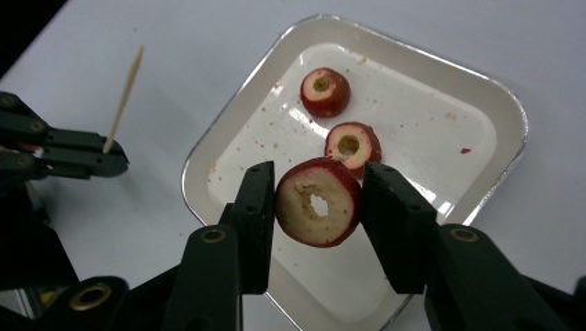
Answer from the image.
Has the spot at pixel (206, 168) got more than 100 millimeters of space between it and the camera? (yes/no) yes
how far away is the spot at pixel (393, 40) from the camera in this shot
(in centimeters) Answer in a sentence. The distance between the lens and the spot at pixel (393, 40) is 16.6 centimeters.
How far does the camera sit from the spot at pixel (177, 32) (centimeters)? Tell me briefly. The spot at pixel (177, 32) sits 27.2 centimeters from the camera.
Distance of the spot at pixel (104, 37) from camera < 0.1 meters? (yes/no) no
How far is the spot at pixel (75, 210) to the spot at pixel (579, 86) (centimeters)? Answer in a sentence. A straight line from the spot at pixel (75, 210) to the spot at pixel (579, 86) would be 34.9 centimeters long.
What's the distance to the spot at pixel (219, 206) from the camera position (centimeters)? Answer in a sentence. The distance from the camera to the spot at pixel (219, 206) is 19.6 centimeters.
